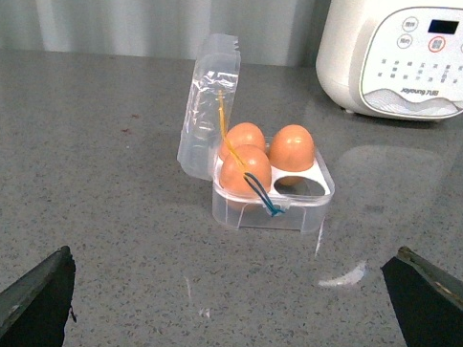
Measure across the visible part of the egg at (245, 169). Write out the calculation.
Actual size: about 4.2 cm
Opposite edges: (245, 145), (245, 196)
Apparent size = 196 - 145 = 51 px
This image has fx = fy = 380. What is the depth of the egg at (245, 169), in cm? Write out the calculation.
Depth = focal length * actual size / apparent size = 380 * 4.2 / 51 = 31.3 cm
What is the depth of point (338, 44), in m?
0.515
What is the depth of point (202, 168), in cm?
30.6
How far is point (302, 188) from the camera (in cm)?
33.0
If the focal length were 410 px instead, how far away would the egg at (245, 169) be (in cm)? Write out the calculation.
Depth = focal length * actual size / apparent size = 410 * 4.2 / 51 = 33.8 cm
